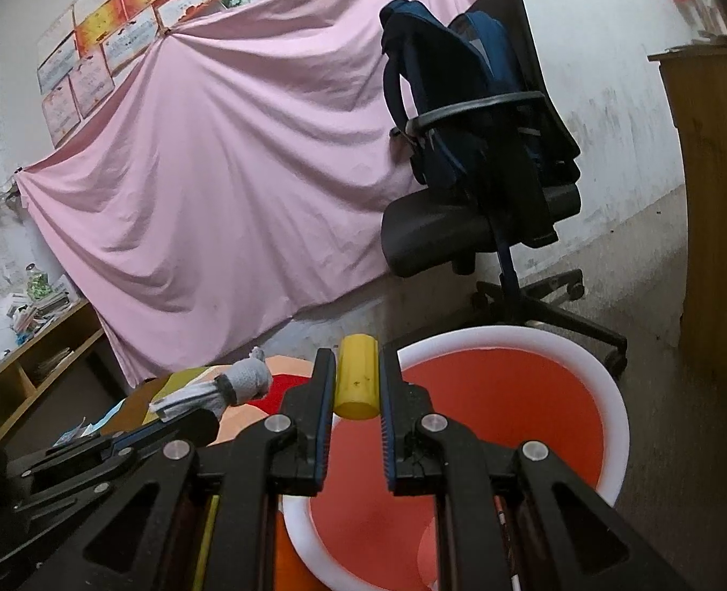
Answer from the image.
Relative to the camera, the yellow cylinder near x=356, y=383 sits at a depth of 105 mm.
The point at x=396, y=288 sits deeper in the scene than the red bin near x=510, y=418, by 857 mm.
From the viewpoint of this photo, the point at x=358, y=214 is 1036 mm away.
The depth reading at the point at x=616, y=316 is 804 mm.
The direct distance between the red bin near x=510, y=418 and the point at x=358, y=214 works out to 840 mm.
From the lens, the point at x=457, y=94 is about 479 mm away.
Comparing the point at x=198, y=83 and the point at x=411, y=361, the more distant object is the point at x=198, y=83.
